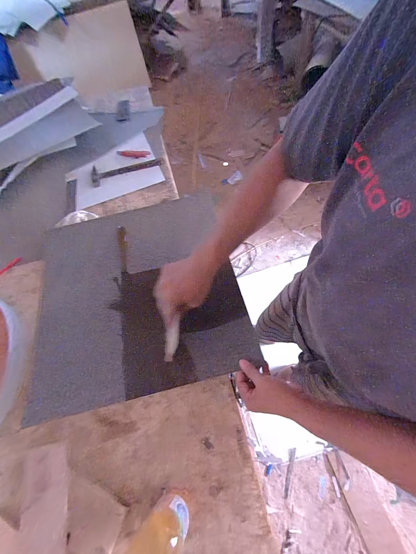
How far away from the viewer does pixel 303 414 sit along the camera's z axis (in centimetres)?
37.7

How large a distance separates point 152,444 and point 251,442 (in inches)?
32.28

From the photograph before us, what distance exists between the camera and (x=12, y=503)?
441 mm

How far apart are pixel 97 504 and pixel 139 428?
13.9 cm

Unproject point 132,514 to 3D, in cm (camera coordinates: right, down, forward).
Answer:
(-14.5, 45.3, 43.3)

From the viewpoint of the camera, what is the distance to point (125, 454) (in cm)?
47.9

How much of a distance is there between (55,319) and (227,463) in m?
0.528

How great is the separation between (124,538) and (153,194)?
2.796 ft

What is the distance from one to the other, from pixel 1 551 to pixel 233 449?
17.92 inches

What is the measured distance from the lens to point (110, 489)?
45.4 centimetres

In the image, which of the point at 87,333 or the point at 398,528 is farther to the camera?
the point at 398,528

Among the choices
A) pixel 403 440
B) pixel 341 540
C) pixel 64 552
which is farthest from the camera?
pixel 341 540

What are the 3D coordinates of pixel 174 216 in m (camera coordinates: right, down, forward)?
(-0.098, -0.178, 0.667)

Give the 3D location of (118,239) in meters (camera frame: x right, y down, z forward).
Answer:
(-0.250, -0.106, 0.637)

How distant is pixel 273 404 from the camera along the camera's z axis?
1.359ft

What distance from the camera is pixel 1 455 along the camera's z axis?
1.556ft

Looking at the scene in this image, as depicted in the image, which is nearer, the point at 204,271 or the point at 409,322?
the point at 409,322

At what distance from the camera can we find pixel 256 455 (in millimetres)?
1066

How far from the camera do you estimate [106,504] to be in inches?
17.42

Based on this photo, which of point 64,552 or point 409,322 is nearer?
point 409,322

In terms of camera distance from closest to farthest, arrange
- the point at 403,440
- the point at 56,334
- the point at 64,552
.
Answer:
the point at 403,440, the point at 64,552, the point at 56,334

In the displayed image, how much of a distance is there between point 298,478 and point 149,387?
1.019 meters

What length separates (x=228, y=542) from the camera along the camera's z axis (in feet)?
1.331
